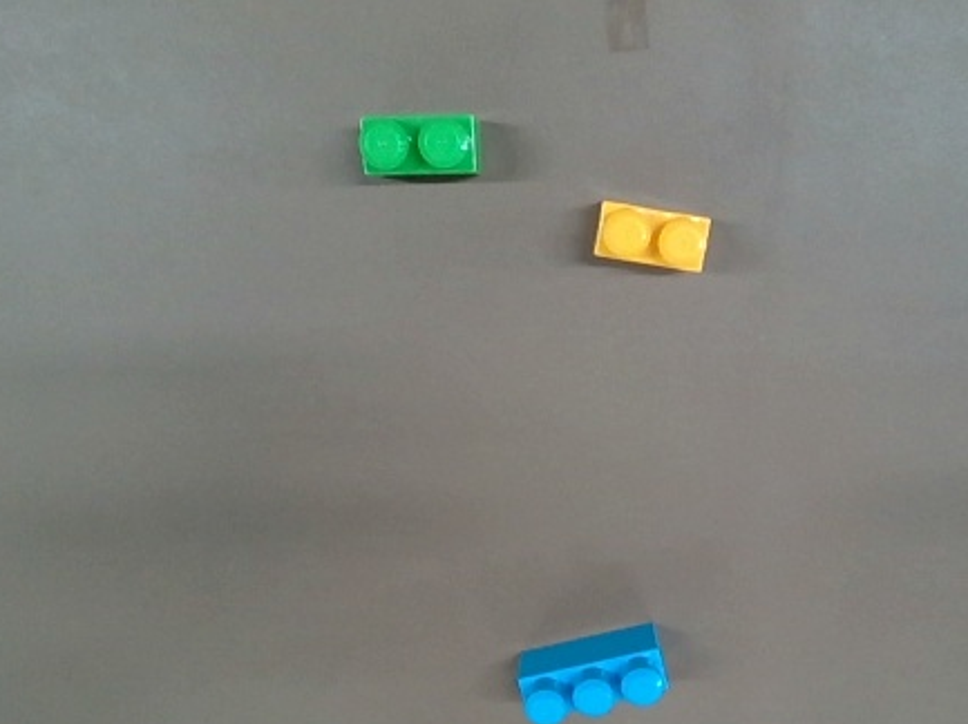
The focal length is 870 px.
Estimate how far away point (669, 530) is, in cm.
57.1
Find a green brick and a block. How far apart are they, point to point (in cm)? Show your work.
Green brick: pixel (401, 146), depth ≈ 46.3 cm
Block: pixel (584, 673), depth ≈ 55.6 cm
Difference in the image plane ≈ 32.4 cm
Depth difference = 55.6 - 46.3 = 9.3 cm
Total distance = sqrt(difference in the image plane^2 + depth difference^2) = sqrt(32.4^2 + 9.3^2) = 33.7 cm
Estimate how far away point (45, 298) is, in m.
0.531
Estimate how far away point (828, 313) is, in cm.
53.5
